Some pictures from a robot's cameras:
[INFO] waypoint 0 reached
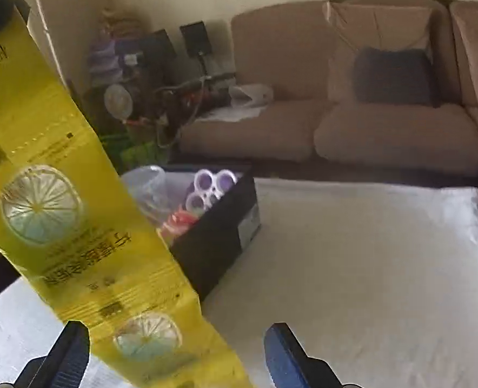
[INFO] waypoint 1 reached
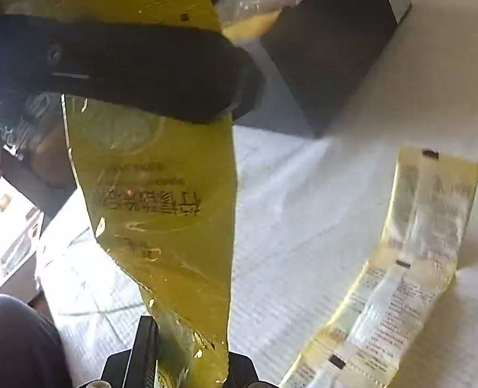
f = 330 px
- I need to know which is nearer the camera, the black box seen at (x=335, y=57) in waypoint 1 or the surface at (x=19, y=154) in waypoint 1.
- the black box seen at (x=335, y=57) in waypoint 1
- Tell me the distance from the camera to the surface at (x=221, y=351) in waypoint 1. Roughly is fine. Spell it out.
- nine centimetres
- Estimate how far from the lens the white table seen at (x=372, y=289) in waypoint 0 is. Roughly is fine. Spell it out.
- forty-two centimetres
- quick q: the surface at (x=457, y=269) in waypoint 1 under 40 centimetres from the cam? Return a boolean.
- true
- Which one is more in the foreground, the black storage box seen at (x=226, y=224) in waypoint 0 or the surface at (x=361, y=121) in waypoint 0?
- the black storage box seen at (x=226, y=224) in waypoint 0
